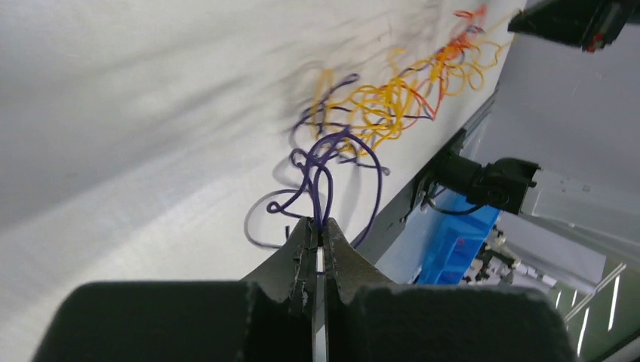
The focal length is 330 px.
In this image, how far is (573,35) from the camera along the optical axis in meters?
0.354

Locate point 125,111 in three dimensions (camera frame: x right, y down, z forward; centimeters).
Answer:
(-7.9, -2.7, 12.9)

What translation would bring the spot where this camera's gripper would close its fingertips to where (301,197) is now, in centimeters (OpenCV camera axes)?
(-1.6, -0.2, 11.6)

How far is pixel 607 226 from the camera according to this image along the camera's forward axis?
0.446 meters

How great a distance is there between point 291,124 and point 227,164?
0.175 ft

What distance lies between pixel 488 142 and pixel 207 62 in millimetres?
859

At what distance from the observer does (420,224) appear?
2.331 ft

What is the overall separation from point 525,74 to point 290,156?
69.9cm

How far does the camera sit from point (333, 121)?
0.255 m

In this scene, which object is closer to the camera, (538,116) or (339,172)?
(339,172)

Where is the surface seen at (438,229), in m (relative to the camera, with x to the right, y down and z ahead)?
(0.340, 0.152, 0.934)

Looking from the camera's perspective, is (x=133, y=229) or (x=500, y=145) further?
(x=500, y=145)

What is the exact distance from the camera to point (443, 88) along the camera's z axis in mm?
429

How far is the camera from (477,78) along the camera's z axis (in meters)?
0.553

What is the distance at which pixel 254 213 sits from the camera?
0.225 meters

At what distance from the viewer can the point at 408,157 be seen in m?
0.438

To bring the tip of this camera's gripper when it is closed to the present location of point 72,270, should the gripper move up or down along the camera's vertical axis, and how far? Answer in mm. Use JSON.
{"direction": "down", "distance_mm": 23}

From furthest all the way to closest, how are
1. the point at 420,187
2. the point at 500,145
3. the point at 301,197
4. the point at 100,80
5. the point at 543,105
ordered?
the point at 500,145 → the point at 543,105 → the point at 420,187 → the point at 301,197 → the point at 100,80

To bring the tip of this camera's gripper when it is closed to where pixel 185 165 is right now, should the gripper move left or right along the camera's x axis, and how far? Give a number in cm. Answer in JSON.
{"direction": "left", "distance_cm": 6.8}

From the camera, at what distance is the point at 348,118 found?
0.886ft

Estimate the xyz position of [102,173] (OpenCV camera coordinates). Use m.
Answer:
(-0.091, -0.001, 0.132)

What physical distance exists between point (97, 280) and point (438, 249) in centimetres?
93.4

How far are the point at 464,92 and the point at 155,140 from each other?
0.503 m

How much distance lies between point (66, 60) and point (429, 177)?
0.522m

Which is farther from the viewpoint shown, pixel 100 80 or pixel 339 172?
pixel 339 172

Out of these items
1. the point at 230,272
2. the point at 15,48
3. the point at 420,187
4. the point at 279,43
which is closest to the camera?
the point at 15,48

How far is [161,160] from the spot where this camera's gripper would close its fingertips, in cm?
7.9
